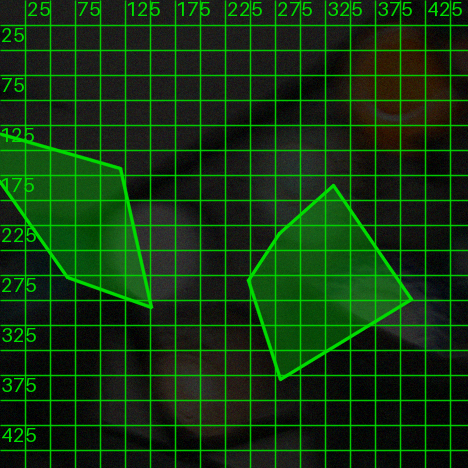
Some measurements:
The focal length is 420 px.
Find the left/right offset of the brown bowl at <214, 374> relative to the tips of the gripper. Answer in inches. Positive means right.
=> 0.4
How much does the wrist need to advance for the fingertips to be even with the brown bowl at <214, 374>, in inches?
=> 2.5
